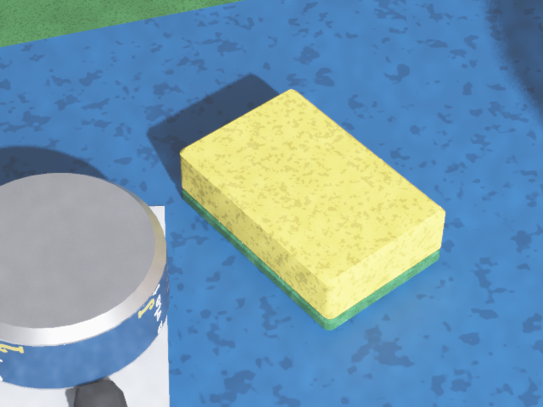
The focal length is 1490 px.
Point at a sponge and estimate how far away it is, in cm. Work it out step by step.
Position in the image: (311, 207)
Opposite edges: (226, 124), (400, 284)
Span in the image = sqrt((400 - 226)^2 + (284 - 124)^2) = 236 px
Physical span: about 9.6 cm
Distance = focal length * physical span / span in the image = 1490 * 9.6 / 236 = 60.6 cm
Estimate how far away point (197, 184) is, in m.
0.599
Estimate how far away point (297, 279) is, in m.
0.569
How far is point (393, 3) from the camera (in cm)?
70.8
